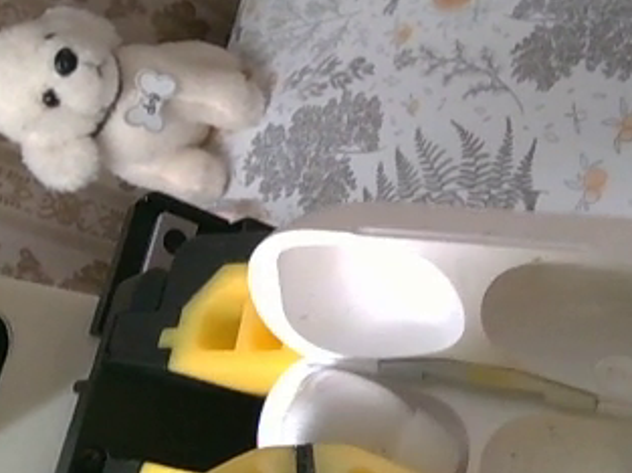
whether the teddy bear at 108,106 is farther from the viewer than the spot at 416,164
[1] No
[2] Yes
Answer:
[2]
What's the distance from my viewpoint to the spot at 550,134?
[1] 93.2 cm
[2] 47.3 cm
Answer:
[2]
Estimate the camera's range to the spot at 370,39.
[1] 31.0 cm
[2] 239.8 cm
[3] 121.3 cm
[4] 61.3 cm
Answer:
[4]
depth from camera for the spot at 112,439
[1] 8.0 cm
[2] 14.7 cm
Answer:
[2]
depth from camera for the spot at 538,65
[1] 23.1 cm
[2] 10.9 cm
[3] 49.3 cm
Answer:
[3]
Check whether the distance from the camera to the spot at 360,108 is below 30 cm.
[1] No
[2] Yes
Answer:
[1]
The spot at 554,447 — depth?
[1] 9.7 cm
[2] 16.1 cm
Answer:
[1]
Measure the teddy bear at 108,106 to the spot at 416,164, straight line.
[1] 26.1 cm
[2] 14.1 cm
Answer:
[1]
